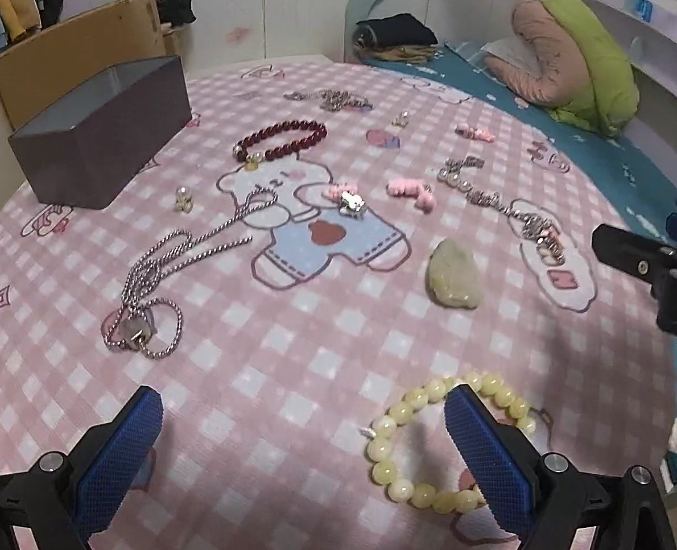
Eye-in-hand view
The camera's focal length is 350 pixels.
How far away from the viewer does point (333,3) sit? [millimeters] 1238 mm
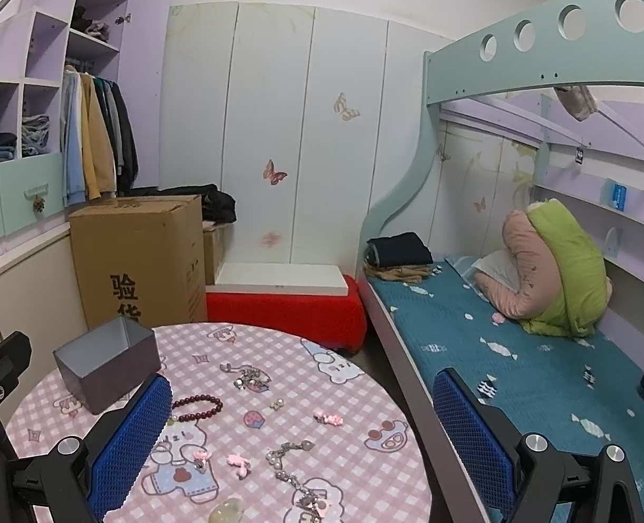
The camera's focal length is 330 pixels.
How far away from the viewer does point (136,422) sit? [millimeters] 76 mm
